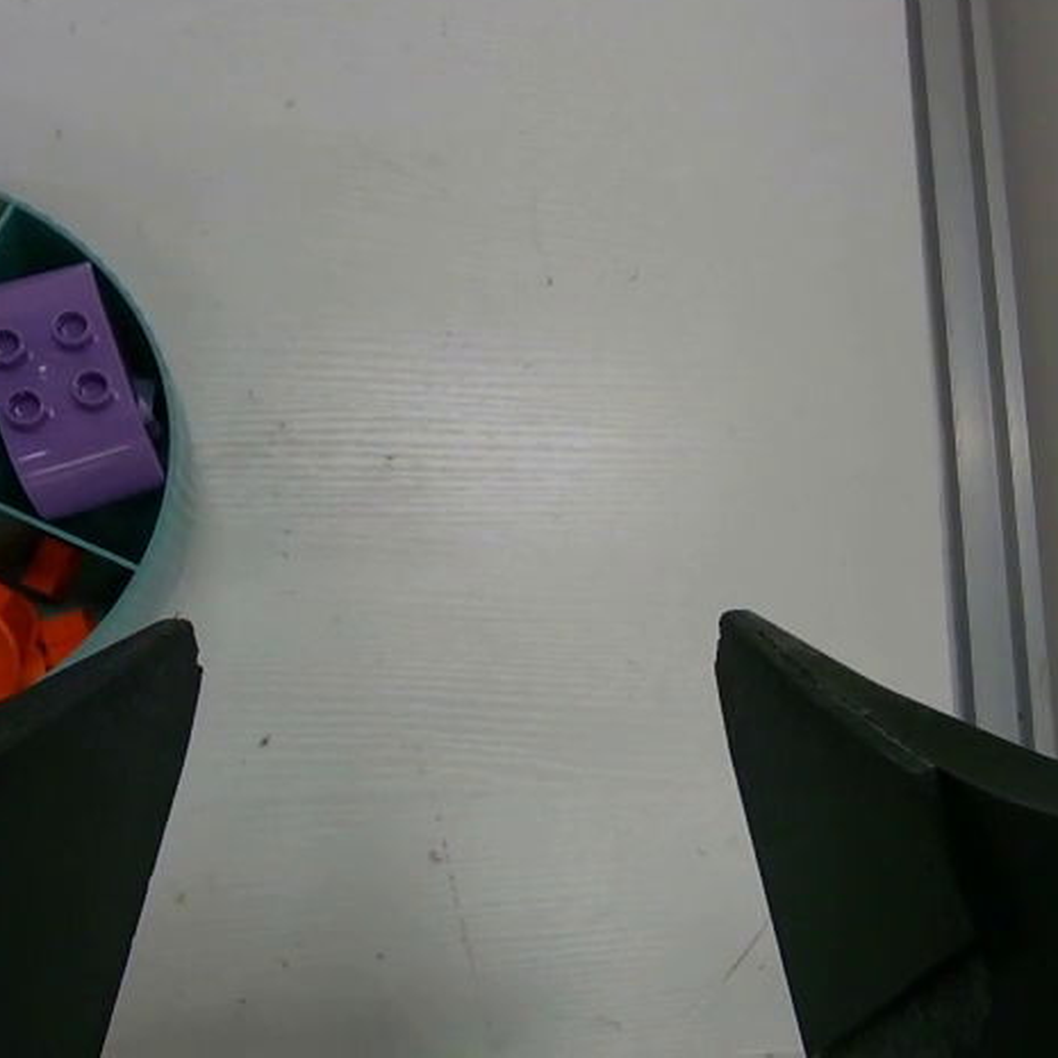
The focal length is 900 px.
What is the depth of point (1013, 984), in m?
0.065
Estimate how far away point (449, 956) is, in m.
0.323
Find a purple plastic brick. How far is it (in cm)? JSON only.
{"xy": [69, 422], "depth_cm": 21.8}
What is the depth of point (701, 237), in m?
0.384
